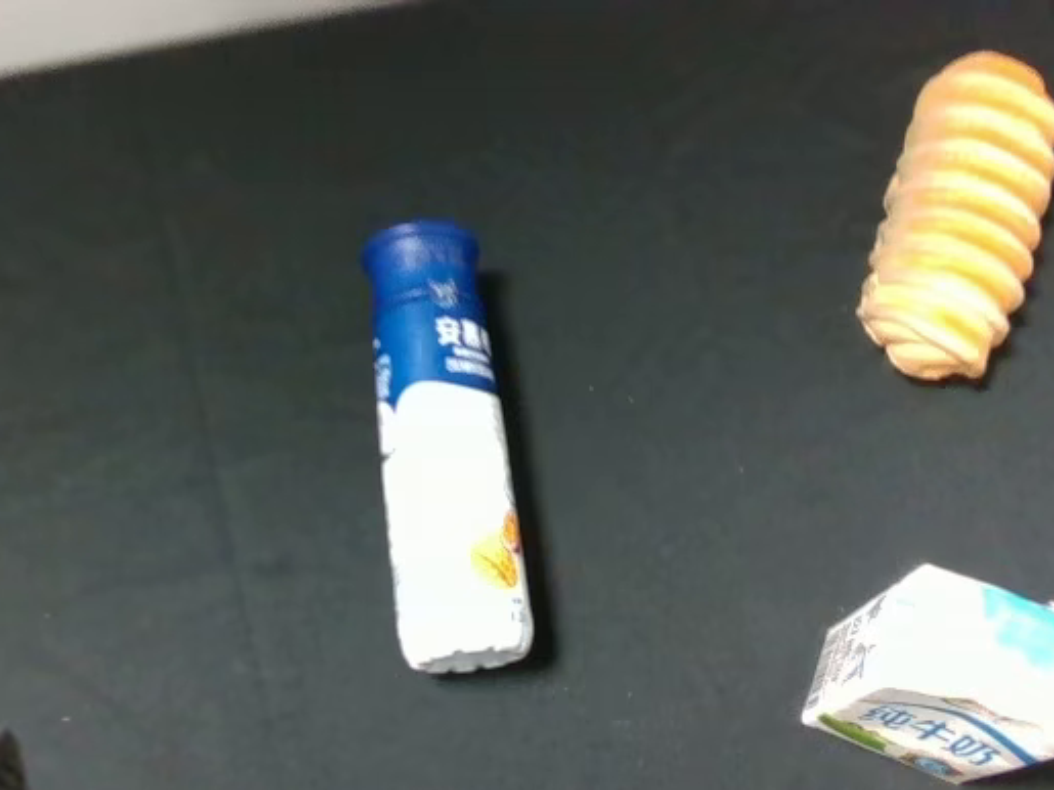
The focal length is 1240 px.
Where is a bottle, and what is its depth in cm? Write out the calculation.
Position in the image: (449, 492)
Edge pixels: (407, 224), (471, 670)
Apparent size = sqrt((471 - 407)**2 + (670 - 224)**2) = 451 px
Actual size ~ 17.9 cm
Distance = focal length * actual size / apparent size = 1240 * 17.9 / 451 = 49.2 cm
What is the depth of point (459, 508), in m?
0.466
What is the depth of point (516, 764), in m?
0.485
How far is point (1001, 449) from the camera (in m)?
0.528
